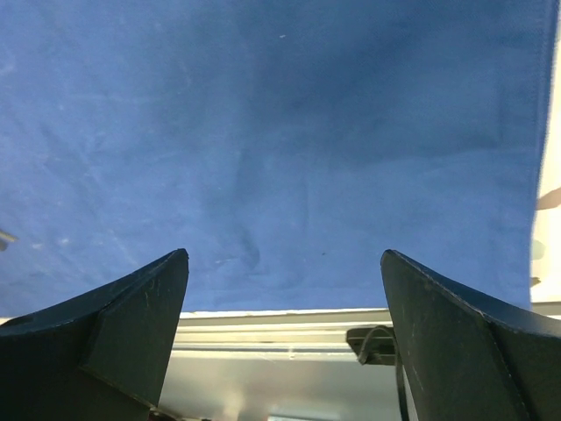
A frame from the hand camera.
Operator: What's the camera depth reading for pixel (x=429, y=256)?
Robot: Approx. 0.224 m
Operator: Tell me the distance from the viewpoint to pixel (x=252, y=167).
Robot: Approx. 0.190 m
Operator: Please compare pixel (x=479, y=303) and pixel (x=523, y=46) and say which is nearer to the camera.
Robot: Pixel (x=479, y=303)
Operator: Okay, pixel (x=289, y=353) versus pixel (x=18, y=252): which one's closer to the camera?
Robot: Pixel (x=18, y=252)
